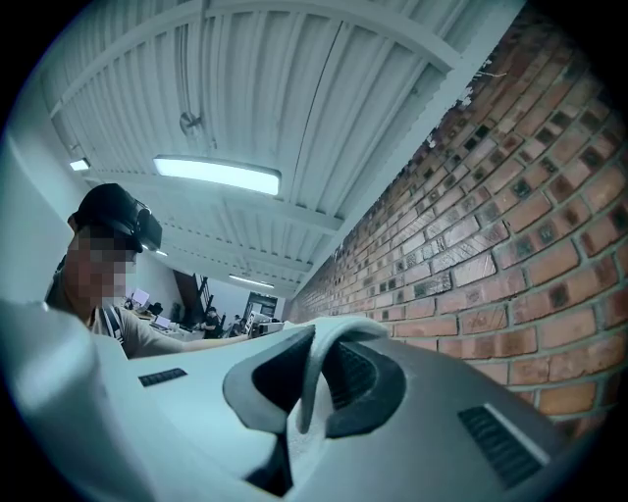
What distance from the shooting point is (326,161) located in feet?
3.769

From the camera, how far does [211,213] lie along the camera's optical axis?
1.990 metres

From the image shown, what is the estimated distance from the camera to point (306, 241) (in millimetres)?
2311

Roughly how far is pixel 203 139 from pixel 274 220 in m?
1.246

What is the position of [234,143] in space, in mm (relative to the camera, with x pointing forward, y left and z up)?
(1049, 740, 976)

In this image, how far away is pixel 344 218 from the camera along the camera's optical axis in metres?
1.723

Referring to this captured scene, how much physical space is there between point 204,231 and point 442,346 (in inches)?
136.60

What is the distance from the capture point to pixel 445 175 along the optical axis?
0.389 meters

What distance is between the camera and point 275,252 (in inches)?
110.82

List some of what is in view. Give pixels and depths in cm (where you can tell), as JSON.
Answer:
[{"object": "cap", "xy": [106, 208]}, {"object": "cloth", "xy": [329, 337], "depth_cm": 9.1}]

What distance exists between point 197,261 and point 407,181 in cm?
515.3

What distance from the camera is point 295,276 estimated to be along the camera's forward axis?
3811 millimetres

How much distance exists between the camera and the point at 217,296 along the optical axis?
242.76 inches

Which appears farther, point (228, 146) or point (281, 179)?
point (228, 146)

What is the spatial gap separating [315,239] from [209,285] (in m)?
6.748

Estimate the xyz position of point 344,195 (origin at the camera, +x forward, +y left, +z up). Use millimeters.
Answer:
(1440, -285, 581)

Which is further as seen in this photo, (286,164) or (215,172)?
(286,164)

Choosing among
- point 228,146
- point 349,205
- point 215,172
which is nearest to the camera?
point 215,172
